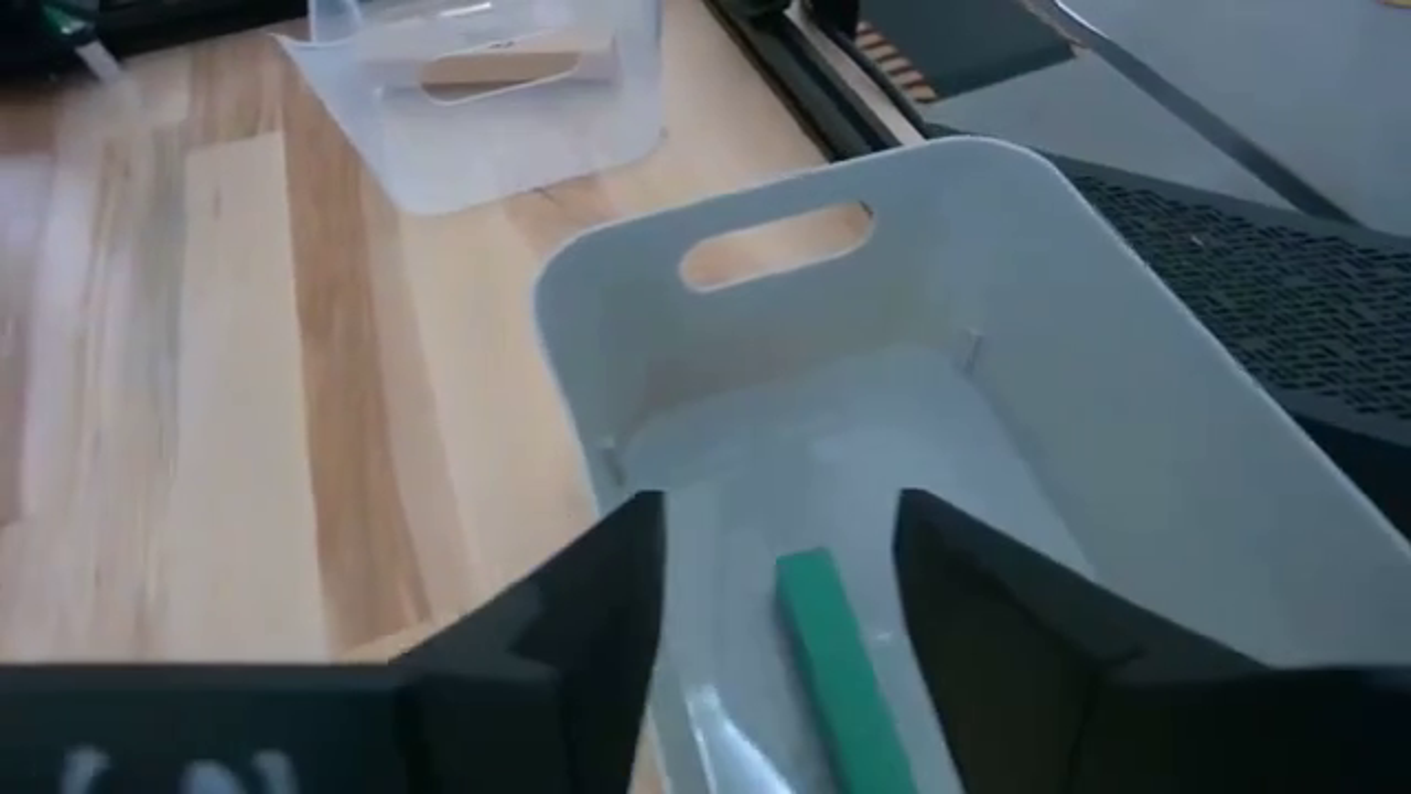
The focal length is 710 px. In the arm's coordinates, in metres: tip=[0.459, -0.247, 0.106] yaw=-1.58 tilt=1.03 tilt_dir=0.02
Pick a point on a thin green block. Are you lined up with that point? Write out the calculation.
Thin green block: at (869, 764)
Spot straight below the gripper: (769, 703)
Offset right in the image: about 0.021 m
Offset up in the image: about -0.019 m
Image right, in the arm's axes = (cos(yaw), sin(yaw)) = (cos(-1.58), sin(-1.58)) = (-0.009, -1.000)
Image up, in the arm's axes = (-sin(yaw), cos(yaw)) = (1.000, -0.009)
Move = offset right * image right + offset up * image up = 0.021 * (-0.009, -1.000) + (-0.019) * (1.000, -0.009) = (-0.019, -0.021) m
New position = tip + move = (0.459, -0.247) + (-0.019, -0.021) = (0.440, -0.268) m
Length of the move = sqrt((-0.019)^2 + (-0.021)^2) = 0.028 m
Lined up (within 0.02 m)? 0.028 >= 0.02, so no
